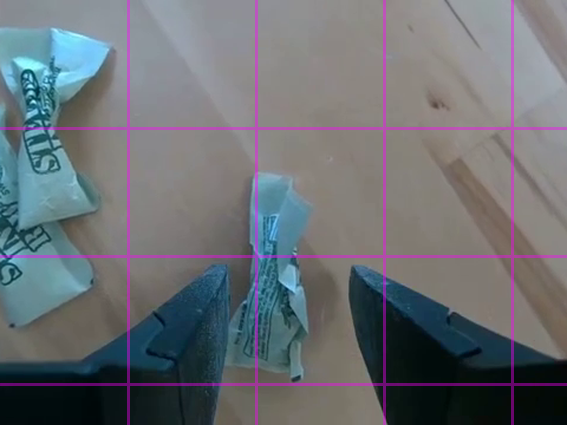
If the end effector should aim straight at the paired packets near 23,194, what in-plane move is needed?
Left: 0.075 metres / up: 0.024 metres
